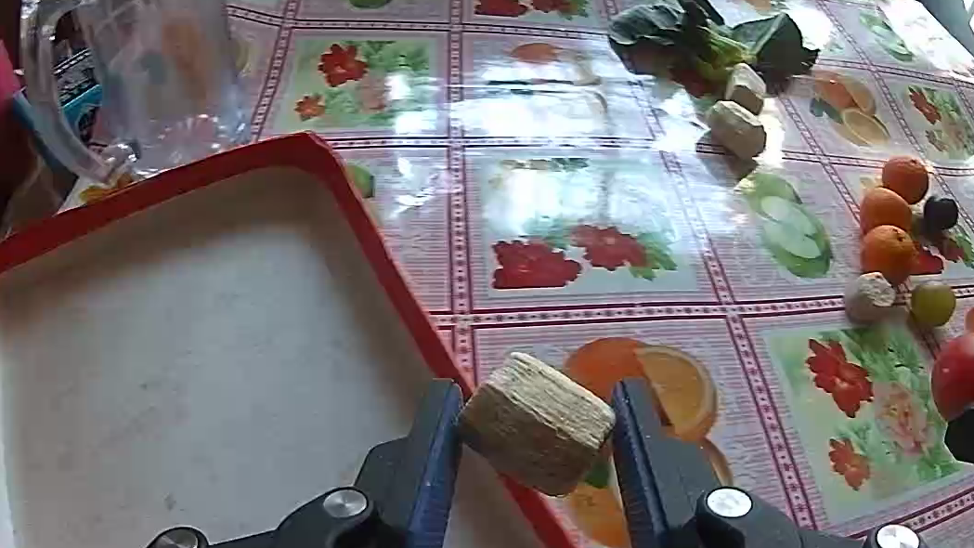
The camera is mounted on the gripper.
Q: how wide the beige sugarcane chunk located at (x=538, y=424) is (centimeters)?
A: 2.8 cm
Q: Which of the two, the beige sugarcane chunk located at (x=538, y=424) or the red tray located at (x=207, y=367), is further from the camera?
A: the red tray
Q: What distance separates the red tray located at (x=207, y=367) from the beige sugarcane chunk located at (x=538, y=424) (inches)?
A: 6.6 in
